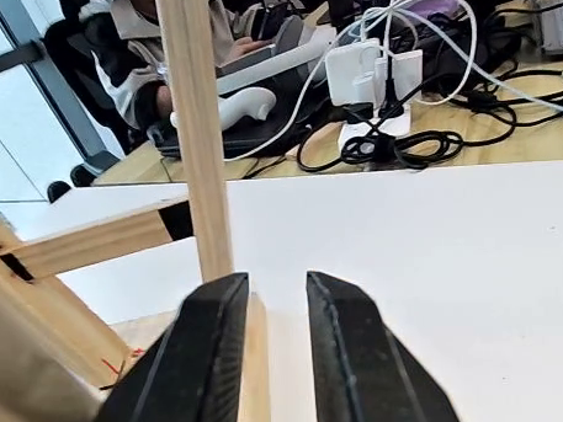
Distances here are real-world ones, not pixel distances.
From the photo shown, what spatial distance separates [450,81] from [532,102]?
0.11 meters

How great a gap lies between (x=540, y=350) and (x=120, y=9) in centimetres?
121.5

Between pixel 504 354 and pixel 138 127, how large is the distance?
107.9cm

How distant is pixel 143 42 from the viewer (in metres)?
1.09

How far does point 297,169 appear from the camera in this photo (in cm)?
54.1

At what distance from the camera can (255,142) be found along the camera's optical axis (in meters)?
0.60

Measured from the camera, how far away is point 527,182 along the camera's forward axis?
1.227 feet

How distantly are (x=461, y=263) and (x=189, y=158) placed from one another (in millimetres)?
247

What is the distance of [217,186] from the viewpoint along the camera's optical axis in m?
0.17

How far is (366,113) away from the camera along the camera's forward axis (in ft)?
1.79

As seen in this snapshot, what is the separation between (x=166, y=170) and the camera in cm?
66.5

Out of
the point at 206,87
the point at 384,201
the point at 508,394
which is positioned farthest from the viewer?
the point at 384,201

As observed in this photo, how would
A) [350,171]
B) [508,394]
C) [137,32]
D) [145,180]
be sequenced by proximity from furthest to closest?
[137,32] > [145,180] > [350,171] > [508,394]

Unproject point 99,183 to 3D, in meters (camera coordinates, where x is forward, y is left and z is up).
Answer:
(0.705, 0.340, 0.049)

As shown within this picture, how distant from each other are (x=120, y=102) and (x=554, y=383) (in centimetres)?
115.1

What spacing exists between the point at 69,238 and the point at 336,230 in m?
0.25

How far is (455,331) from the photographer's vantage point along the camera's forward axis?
0.841 feet

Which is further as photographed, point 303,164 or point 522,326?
point 303,164

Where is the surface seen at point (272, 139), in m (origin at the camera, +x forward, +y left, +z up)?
(0.591, 0.013, 0.107)

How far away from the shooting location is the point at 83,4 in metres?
1.21

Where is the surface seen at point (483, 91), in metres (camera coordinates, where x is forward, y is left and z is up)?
(0.562, -0.285, 0.166)

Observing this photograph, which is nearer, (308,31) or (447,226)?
(447,226)

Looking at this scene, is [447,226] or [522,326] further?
[447,226]
